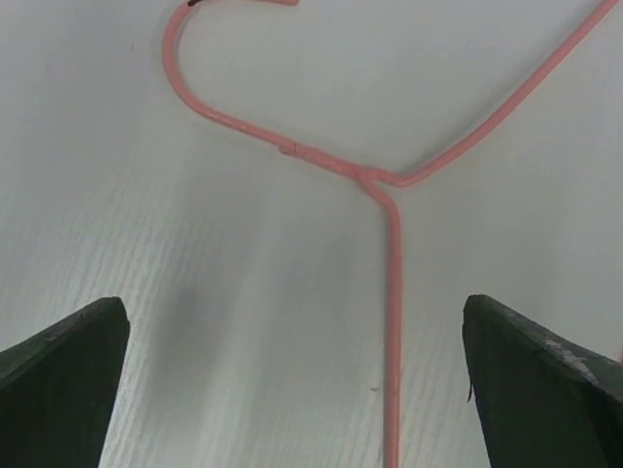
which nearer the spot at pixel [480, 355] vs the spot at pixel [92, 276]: the spot at pixel [480, 355]
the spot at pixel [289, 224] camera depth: 22.0 cm
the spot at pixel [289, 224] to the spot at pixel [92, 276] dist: 7.4 cm
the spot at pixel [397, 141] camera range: 22.8 cm
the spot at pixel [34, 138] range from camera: 21.1 cm
